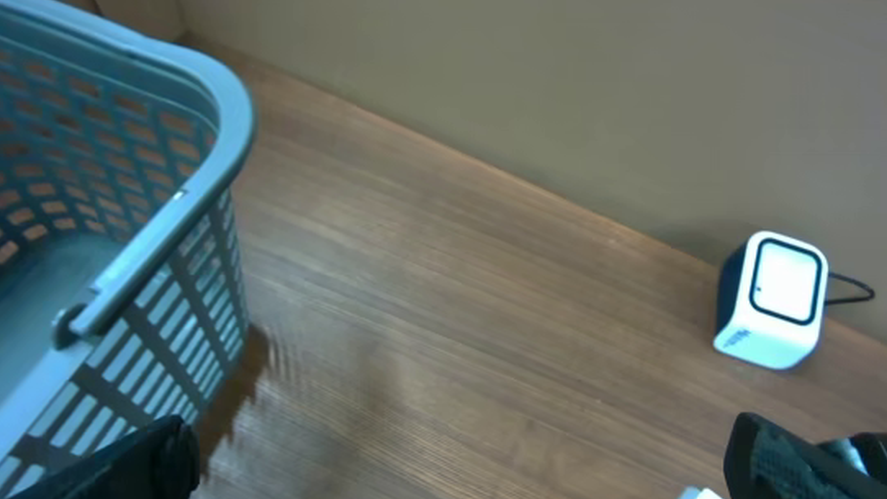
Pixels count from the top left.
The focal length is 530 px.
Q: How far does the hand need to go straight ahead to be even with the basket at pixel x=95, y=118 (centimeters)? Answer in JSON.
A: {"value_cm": 30.5}
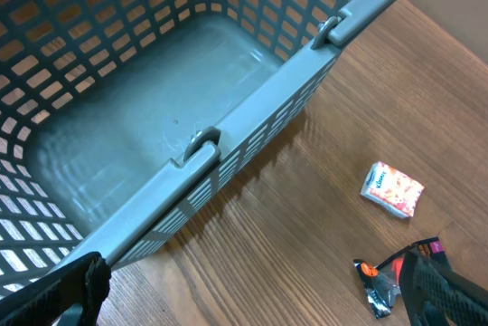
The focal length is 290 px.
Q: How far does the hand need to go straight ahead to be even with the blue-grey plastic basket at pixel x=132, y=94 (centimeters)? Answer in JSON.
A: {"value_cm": 34.7}
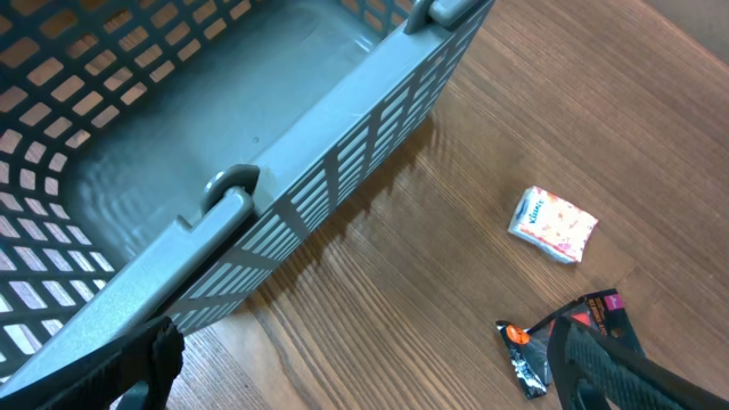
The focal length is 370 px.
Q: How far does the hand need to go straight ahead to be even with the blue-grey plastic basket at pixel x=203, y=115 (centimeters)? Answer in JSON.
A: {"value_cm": 32.3}
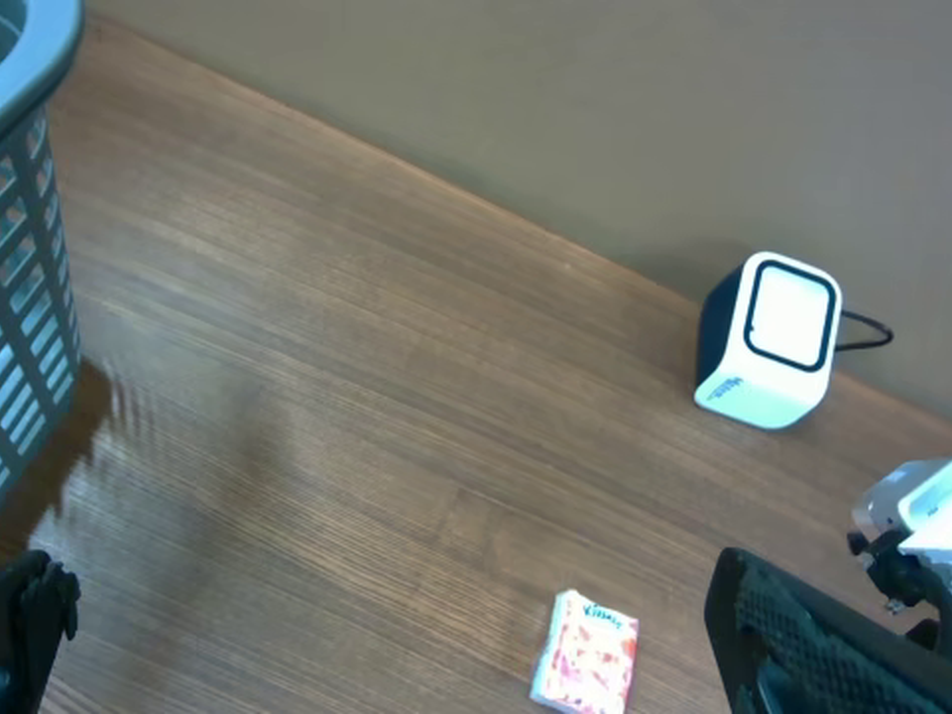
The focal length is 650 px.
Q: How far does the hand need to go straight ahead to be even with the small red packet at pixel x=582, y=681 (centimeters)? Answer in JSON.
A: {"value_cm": 19.4}
